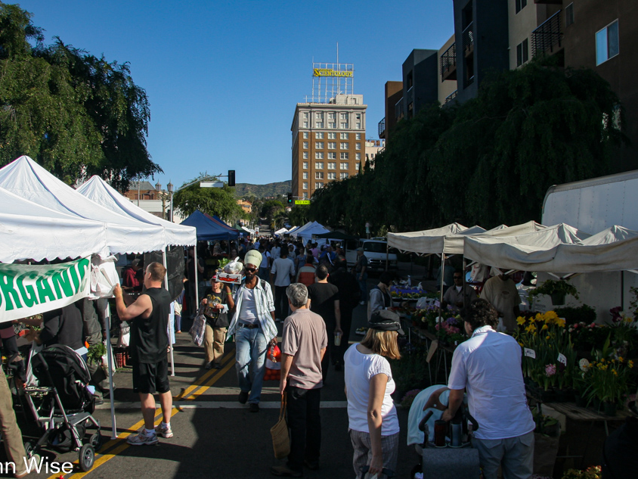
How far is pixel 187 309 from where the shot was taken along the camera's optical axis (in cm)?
1304

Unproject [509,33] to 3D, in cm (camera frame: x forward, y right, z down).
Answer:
(2607, 1035, -1116)

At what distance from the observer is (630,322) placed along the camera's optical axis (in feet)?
21.5

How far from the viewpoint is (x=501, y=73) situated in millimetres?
14681

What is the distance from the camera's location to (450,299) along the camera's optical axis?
900cm

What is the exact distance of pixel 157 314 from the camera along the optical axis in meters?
5.12

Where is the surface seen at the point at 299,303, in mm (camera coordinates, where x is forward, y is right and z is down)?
(4766, -196, 640)

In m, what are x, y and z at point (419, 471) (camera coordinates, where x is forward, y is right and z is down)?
(3.46, 0.73, 1.68)

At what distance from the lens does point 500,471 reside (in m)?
4.23

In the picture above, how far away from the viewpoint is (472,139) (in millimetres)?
14202

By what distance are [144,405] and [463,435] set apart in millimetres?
3363

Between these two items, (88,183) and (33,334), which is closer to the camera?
(33,334)

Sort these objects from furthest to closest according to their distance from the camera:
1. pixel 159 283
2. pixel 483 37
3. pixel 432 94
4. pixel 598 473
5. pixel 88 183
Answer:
1. pixel 432 94
2. pixel 483 37
3. pixel 88 183
4. pixel 159 283
5. pixel 598 473

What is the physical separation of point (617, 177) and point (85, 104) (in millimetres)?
19292

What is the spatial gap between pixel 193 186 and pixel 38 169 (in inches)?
1981

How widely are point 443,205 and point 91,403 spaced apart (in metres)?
12.9

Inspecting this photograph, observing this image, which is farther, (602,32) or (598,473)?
(602,32)

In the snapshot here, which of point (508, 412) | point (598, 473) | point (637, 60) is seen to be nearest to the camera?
point (508, 412)

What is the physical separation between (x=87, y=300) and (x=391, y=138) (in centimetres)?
1746

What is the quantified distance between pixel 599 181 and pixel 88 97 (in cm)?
1846

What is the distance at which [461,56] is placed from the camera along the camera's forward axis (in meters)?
27.9

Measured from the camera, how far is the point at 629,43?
15749 millimetres

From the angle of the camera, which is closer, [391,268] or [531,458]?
[531,458]
